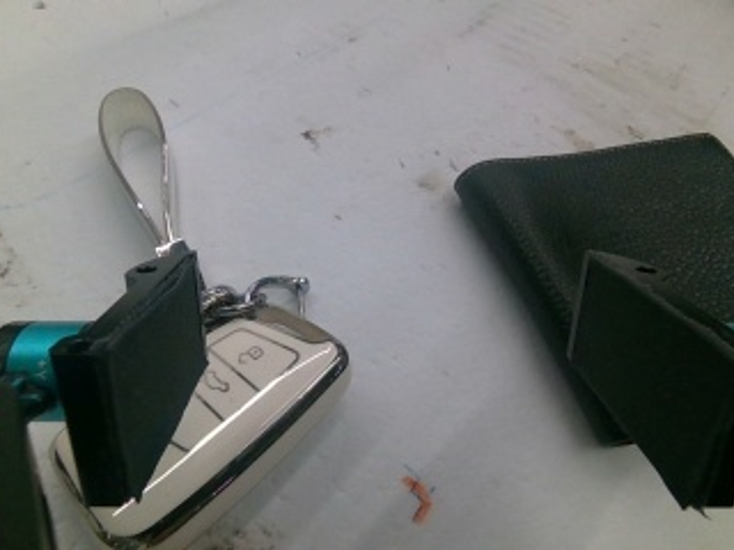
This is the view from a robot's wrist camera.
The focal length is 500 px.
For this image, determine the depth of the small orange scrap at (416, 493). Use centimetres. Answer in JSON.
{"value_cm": 12.7}
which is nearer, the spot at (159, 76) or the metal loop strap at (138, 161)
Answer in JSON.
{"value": "metal loop strap at (138, 161)"}
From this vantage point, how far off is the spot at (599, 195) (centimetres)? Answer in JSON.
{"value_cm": 17.9}
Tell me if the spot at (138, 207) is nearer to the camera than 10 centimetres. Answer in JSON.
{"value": false}
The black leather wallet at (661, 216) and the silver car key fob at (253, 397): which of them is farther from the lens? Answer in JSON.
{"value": "black leather wallet"}
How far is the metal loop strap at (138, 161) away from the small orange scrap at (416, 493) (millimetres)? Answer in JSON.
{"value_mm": 147}
